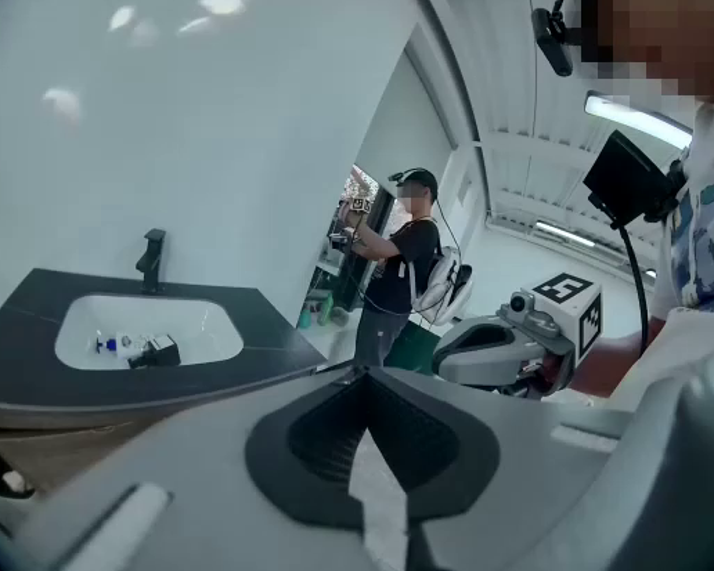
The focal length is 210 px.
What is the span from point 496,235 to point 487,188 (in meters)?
1.098

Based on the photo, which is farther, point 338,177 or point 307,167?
point 338,177

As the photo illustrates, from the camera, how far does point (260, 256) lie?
0.817m

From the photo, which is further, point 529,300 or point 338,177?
point 338,177

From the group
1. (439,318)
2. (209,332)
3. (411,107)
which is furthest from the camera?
(411,107)

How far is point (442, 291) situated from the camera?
3.476ft

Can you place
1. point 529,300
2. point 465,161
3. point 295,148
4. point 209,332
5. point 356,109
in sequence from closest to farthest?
point 529,300 < point 209,332 < point 295,148 < point 356,109 < point 465,161

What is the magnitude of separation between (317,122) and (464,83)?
207.3 cm

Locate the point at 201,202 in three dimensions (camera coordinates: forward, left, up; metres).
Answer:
(0.563, 0.510, 0.260)

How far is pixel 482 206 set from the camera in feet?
12.628

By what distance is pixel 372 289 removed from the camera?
1119 mm

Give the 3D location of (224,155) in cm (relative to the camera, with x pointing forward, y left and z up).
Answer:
(55.0, 44.0, 41.8)

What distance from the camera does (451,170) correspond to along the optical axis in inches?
97.23

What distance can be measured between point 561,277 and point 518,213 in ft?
16.860

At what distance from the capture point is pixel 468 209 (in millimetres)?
3397

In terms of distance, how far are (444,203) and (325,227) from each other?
7.178 feet

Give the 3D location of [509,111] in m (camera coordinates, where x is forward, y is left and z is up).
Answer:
(1.661, -1.846, 2.093)

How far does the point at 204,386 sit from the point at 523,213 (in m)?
5.449

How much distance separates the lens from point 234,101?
477mm

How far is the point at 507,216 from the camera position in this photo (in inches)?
158.11

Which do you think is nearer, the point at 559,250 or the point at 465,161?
the point at 465,161

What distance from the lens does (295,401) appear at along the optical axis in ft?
0.240

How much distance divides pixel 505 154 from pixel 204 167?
13.051 feet
